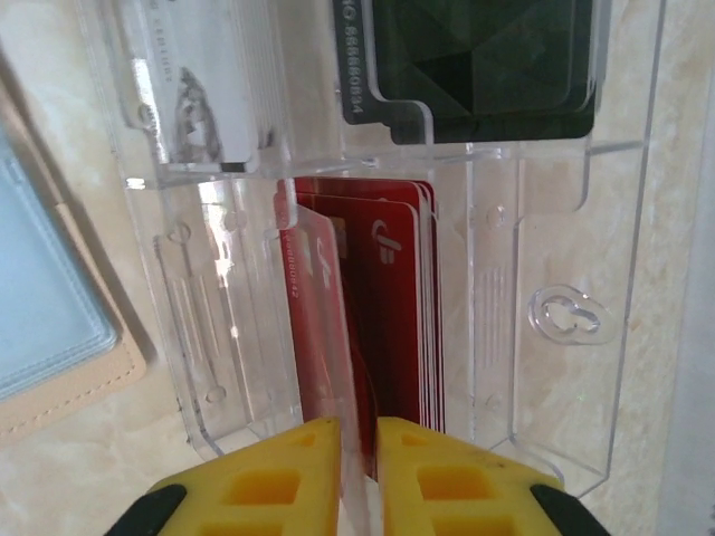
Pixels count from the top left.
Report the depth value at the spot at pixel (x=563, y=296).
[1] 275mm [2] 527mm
1
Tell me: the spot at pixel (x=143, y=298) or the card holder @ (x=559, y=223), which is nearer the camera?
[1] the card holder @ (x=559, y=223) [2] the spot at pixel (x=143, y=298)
2
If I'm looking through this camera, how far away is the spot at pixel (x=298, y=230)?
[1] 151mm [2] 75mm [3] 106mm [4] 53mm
3
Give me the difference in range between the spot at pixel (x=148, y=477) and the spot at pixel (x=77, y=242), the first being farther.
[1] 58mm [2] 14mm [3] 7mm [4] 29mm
4
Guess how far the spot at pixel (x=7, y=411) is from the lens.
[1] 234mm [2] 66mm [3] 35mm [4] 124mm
4
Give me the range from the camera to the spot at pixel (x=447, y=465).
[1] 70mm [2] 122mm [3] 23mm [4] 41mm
1
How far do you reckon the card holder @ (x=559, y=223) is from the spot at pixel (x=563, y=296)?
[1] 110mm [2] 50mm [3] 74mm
2
